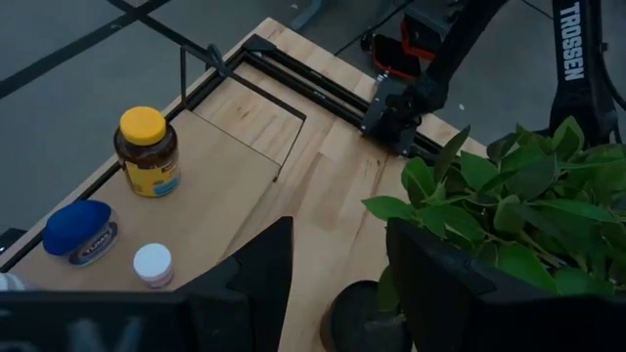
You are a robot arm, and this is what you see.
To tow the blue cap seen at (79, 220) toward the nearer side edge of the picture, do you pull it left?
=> yes
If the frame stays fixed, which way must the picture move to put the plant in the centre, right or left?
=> left
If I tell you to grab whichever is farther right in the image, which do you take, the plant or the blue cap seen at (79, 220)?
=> the plant
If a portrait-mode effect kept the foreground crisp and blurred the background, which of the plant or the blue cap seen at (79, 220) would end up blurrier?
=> the blue cap
